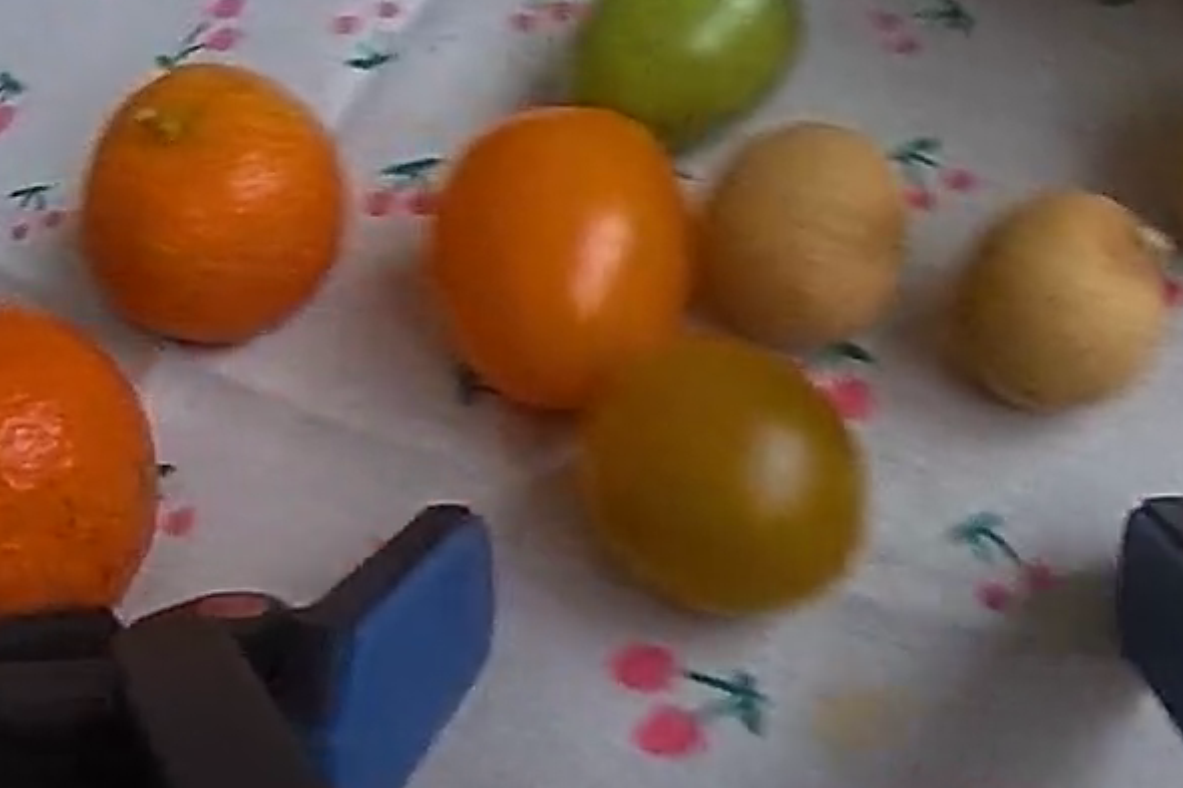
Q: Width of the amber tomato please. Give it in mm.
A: about 32 millimetres
